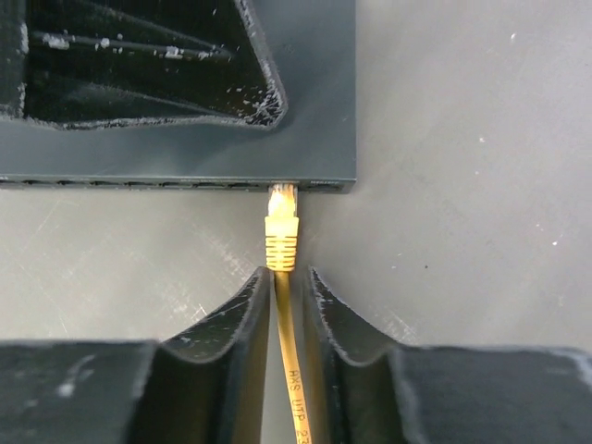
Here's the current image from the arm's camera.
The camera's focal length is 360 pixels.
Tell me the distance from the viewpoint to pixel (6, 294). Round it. 0.16 m or so.
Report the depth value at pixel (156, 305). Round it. Maybe 0.16 m.
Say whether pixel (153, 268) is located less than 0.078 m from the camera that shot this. No
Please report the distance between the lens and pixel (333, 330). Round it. Looks like 0.08 m.
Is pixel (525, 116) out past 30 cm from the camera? No
